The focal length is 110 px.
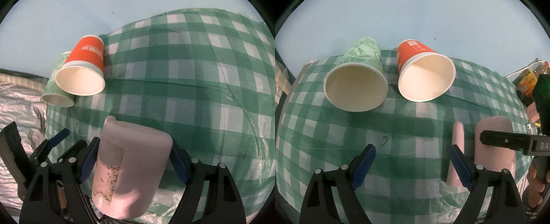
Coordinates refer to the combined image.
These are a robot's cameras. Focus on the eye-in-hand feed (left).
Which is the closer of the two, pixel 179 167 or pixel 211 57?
pixel 179 167

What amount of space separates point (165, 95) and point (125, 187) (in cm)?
11.1

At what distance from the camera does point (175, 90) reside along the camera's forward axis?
0.124 metres

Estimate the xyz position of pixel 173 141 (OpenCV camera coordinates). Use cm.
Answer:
(4.2, 3.1, 10.3)

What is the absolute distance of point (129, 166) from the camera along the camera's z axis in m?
0.072

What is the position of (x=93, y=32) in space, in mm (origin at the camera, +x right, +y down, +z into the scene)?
(-104, -205, 202)

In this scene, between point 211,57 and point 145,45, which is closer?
point 211,57

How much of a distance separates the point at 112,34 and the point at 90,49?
98 millimetres

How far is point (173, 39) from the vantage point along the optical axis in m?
0.130

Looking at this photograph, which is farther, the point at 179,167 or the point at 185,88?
the point at 185,88

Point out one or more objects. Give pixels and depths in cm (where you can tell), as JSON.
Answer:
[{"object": "red cup", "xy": [84, 68]}, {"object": "pink mug", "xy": [130, 170], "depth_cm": 7.2}]

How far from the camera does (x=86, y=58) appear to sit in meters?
0.132

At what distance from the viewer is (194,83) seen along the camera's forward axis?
0.367 feet

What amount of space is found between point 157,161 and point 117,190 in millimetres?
42

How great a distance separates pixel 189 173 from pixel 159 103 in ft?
0.298

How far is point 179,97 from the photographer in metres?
0.120

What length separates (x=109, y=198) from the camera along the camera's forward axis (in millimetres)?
69

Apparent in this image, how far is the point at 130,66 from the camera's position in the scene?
16.2cm
